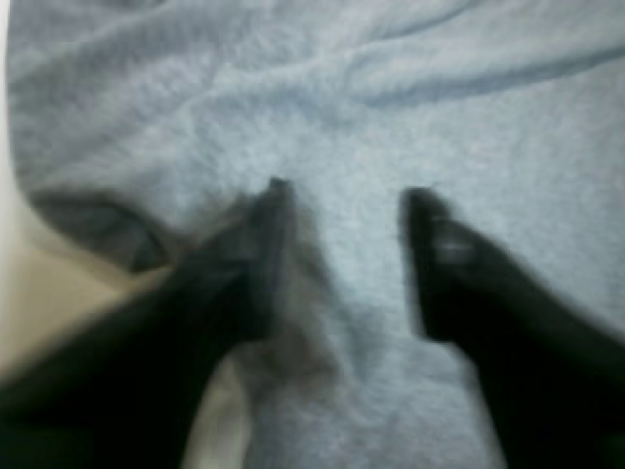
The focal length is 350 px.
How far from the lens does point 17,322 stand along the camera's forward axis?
16.4cm

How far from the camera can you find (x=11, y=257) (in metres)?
0.16

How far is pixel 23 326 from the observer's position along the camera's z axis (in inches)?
6.46

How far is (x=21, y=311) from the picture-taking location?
0.16 meters

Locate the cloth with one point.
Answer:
(448,97)

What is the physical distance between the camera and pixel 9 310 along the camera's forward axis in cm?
16.4
